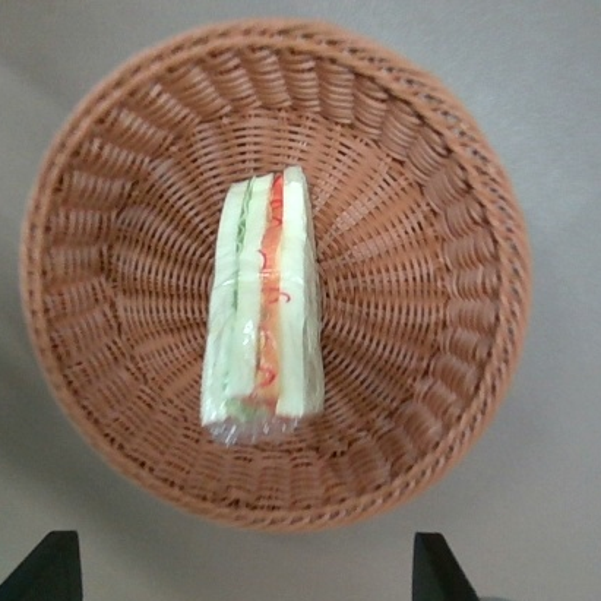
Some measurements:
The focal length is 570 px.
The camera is 36.4 cm above the table.
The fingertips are 22.6 cm off the table.
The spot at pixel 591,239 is 0.0 cm above the table.
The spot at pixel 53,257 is 4.3 cm above the table.
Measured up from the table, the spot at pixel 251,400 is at 12.3 cm.
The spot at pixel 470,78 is 0.0 cm above the table.
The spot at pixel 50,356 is 5.5 cm above the table.
